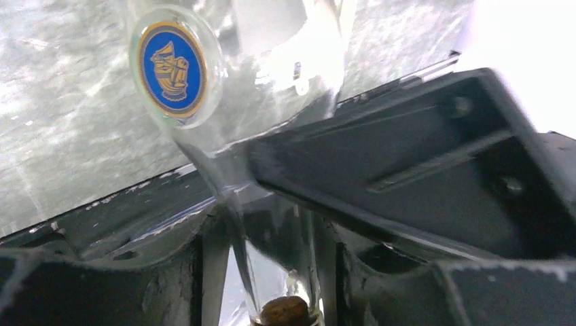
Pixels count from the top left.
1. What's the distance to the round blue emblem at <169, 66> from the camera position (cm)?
Looks like 9.3 centimeters.
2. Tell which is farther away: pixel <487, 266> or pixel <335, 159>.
The more distant is pixel <335, 159>.
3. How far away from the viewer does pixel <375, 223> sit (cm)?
About 8.1 centimeters from the camera.
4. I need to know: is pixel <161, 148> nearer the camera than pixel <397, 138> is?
Nope
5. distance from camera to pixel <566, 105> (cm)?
It's about 57.6 centimeters away.
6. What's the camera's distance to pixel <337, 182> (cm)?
It's roughly 8.4 centimeters from the lens.
